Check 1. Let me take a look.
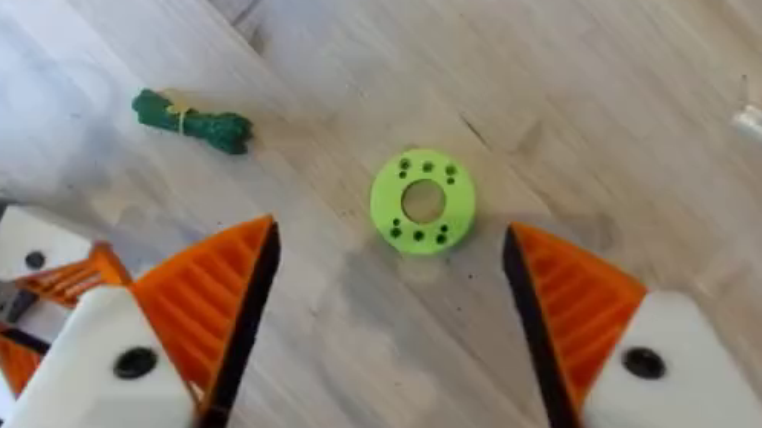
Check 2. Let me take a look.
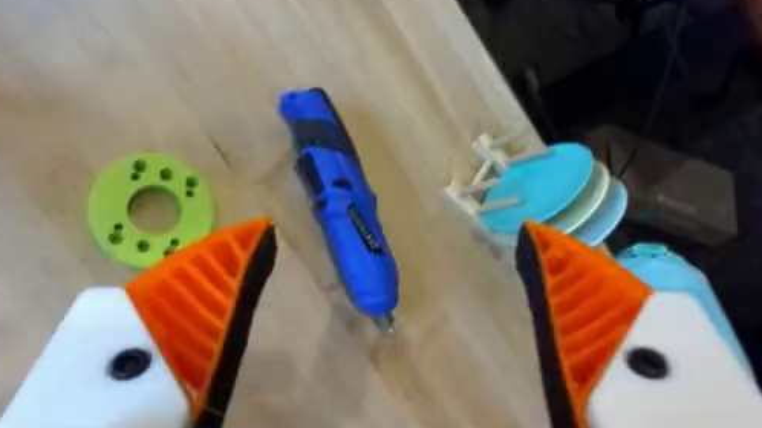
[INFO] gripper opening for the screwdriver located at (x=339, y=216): 5.6 centimeters
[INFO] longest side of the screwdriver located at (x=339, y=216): 21.9 centimeters
